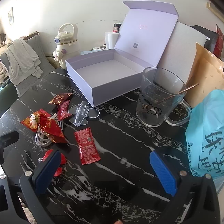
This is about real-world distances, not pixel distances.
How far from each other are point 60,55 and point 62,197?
41.8cm

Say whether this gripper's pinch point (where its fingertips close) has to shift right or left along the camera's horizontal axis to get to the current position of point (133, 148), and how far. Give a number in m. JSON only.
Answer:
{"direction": "right", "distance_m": 0.050}

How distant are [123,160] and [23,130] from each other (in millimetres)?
257

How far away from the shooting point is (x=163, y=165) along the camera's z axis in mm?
75

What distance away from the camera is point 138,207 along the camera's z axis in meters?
0.12

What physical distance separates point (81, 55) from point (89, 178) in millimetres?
391

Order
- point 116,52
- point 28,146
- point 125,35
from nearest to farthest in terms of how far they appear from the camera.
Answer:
point 28,146
point 125,35
point 116,52

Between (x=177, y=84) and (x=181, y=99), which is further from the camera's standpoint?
(x=177, y=84)

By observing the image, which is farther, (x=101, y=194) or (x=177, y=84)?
(x=177, y=84)

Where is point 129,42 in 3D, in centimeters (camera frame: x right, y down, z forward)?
(7.0, -26.9, 34.3)

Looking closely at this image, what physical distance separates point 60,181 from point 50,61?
1.17 m

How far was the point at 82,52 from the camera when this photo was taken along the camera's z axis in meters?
0.45

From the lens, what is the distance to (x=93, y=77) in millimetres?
337

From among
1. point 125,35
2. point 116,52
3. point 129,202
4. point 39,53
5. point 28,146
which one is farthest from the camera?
point 39,53

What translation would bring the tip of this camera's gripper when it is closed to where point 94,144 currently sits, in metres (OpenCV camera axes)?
(-0.027, 0.017, 0.071)

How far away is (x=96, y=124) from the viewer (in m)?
0.23

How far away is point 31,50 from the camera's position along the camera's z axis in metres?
0.63

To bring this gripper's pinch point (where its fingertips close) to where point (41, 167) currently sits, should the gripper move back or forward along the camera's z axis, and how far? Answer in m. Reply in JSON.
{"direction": "back", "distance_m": 0.063}

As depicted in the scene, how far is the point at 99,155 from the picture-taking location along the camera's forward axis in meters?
0.18

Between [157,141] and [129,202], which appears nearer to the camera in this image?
[129,202]

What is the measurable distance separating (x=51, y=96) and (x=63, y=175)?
23.2 centimetres

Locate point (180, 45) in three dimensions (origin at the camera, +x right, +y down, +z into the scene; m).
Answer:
(0.206, -0.201, 0.219)

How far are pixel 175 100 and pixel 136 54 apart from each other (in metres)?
0.26

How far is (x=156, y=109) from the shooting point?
174 mm

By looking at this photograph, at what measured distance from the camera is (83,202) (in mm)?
124

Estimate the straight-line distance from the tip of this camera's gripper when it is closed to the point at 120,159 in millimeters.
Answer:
72

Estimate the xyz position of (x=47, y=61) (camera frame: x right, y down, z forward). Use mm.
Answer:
(-611, -500, 805)
